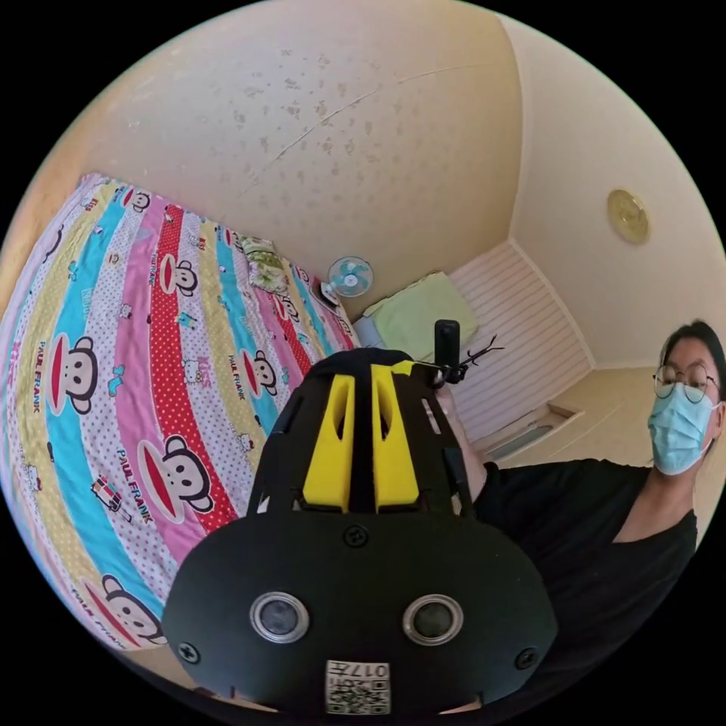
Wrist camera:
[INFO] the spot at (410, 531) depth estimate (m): 0.048
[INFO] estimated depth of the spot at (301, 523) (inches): 1.9
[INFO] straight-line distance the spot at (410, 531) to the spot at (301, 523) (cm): 3.0
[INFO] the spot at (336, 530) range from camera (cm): 4.8
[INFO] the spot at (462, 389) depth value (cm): 242.2
